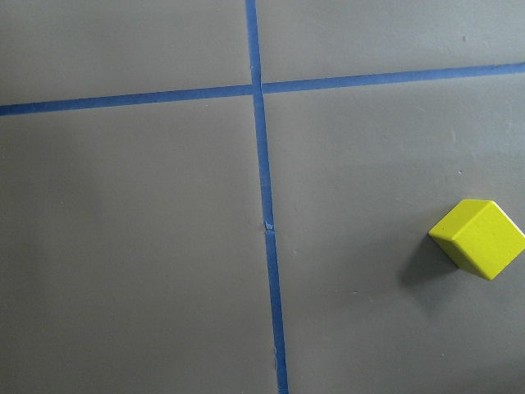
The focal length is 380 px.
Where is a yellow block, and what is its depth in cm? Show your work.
Location: (477, 233)
Edges: (453, 209), (506, 265)
Span in the image = √((506 - 453)² + (265 - 209)²) = 77 px
Real span ≈ 6.6 cm
Distance from the camera = focal length × real span / span in the image = 380 × 6.6 / 77 = 32.6 cm
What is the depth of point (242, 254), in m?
0.368
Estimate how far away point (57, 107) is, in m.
0.367
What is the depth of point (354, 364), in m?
0.369
